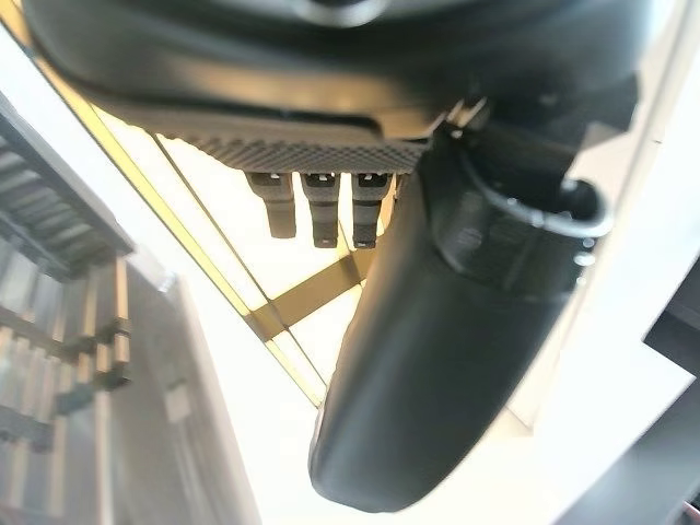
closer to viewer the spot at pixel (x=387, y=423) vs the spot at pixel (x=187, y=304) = The spot at pixel (x=387, y=423)
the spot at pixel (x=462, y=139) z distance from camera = 5.3cm
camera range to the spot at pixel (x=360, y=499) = 7.9cm
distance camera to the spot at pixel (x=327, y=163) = 7.6cm
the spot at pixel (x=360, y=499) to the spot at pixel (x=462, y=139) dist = 8.1cm
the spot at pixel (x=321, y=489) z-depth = 8.5cm
